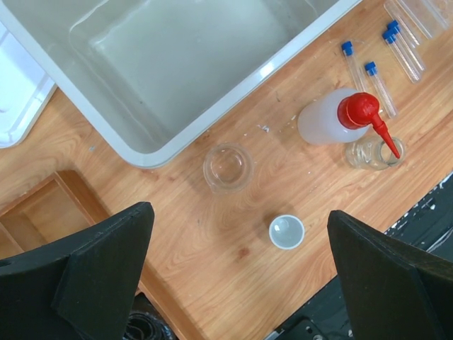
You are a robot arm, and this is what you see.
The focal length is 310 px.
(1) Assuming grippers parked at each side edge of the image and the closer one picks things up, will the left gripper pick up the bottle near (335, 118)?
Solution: No
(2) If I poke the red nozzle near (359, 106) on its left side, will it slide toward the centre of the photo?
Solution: No
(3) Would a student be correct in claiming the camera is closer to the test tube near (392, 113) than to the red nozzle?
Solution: No
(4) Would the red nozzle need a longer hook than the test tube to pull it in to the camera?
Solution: No
